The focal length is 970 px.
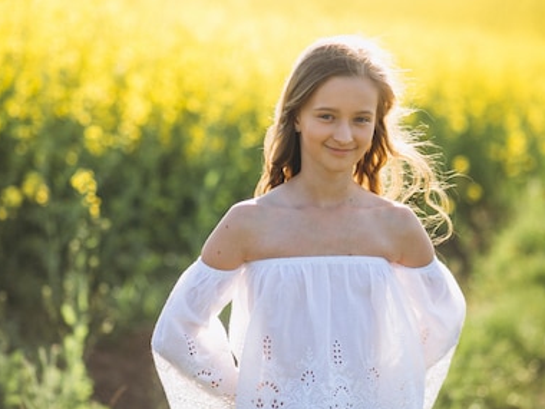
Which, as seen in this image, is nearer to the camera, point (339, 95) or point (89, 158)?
point (339, 95)

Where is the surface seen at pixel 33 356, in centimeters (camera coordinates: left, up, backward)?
(119, -76, -480)

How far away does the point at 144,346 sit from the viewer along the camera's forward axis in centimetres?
536

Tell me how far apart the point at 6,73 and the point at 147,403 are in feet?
6.75

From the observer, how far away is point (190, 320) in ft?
8.75

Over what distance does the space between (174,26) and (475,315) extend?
11.9 ft

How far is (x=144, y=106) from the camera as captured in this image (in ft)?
20.4

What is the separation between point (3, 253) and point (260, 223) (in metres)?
3.23

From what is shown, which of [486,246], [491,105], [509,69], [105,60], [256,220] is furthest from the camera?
[509,69]

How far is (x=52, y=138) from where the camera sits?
5.61 m

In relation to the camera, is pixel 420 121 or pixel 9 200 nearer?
pixel 9 200

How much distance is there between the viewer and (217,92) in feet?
23.6

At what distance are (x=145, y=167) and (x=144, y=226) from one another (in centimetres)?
40

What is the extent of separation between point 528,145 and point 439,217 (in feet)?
25.2

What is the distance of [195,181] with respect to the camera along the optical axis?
21.5 feet

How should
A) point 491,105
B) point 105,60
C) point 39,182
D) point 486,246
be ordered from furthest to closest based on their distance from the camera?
point 491,105, point 486,246, point 105,60, point 39,182

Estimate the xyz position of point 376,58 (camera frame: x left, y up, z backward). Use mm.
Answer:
(-294, 414, -2741)

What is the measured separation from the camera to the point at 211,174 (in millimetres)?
6132

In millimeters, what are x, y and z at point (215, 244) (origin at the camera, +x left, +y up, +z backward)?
(155, -110, -2632)

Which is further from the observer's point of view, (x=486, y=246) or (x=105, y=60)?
(x=486, y=246)

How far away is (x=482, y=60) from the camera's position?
13030 millimetres

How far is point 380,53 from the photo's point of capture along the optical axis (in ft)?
9.14

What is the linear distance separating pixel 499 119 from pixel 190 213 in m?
4.80
